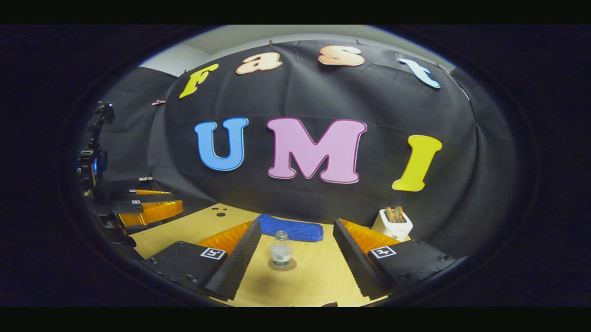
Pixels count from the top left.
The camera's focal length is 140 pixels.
1. Distance from camera: which is greater, point (185, 171) or point (226, 251)?
point (185, 171)
2. how far away is point (322, 258) from the camera in this shot
Give it in millimeters.
around 481 millimeters
3. Is point (369, 226) farther from the camera than point (343, 241), or is it the other way around?
point (369, 226)
4. Point (226, 251) from point (369, 226), distance (millimeters)?
around 816 millimeters
5. Please tell me the depth of point (197, 173) as seen from the camera. Give it in millimeters.
around 676 millimeters
